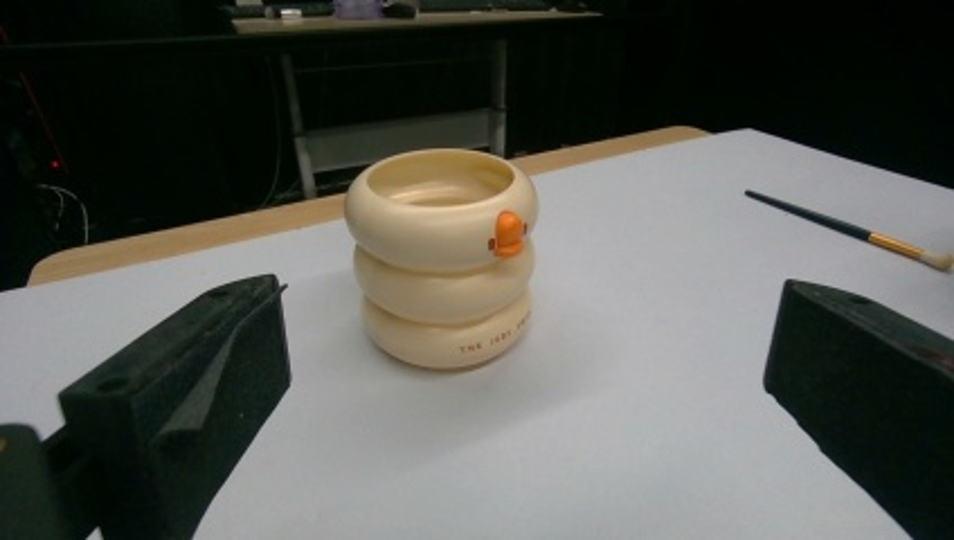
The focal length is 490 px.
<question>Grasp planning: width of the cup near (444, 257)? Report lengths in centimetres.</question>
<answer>9.5 cm.</answer>
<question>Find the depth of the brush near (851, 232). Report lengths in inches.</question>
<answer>15.9 in.</answer>
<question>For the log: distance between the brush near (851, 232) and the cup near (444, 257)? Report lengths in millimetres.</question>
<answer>373 mm.</answer>
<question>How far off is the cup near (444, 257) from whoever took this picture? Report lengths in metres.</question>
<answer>0.229 m.</answer>
